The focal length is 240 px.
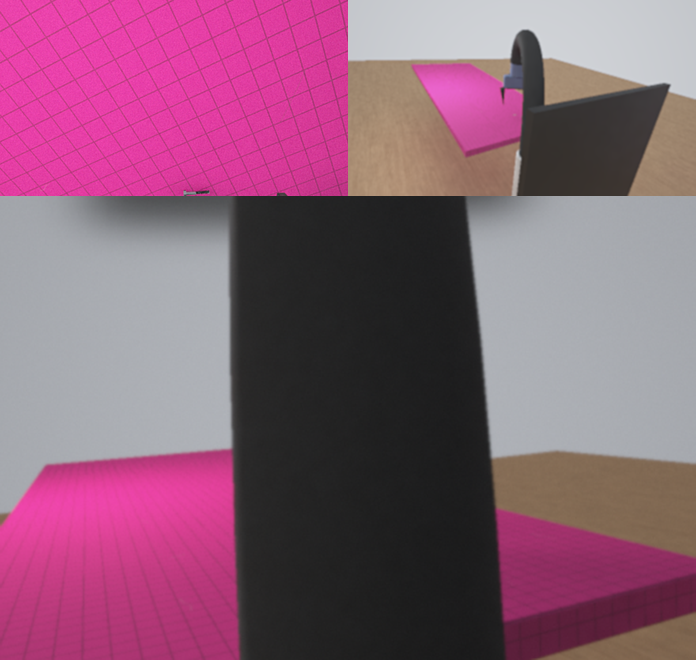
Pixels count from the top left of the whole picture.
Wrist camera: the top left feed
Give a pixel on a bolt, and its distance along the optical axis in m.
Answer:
(194, 193), 0.199 m

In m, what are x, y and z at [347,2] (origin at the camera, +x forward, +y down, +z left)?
(0.147, -0.059, -0.106)

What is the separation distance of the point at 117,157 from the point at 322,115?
15.7 centimetres

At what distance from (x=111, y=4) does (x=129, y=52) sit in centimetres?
3.1

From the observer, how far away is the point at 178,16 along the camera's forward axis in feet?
0.491

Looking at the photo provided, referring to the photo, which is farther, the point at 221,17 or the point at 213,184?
the point at 213,184

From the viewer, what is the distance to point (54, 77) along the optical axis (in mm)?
164

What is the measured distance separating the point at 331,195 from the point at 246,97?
0.399 feet

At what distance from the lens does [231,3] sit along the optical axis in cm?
14.7

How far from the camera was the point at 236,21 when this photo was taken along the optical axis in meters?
0.151

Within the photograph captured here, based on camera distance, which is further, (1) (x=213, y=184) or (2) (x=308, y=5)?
(1) (x=213, y=184)

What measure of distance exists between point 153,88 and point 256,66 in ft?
0.235

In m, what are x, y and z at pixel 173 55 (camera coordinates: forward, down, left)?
(0.159, -0.028, 0.000)

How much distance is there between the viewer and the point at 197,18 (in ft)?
0.493

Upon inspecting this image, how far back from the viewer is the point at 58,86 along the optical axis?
16.6cm

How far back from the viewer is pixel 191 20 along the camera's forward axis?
0.493ft

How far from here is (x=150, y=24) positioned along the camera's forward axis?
0.151 m
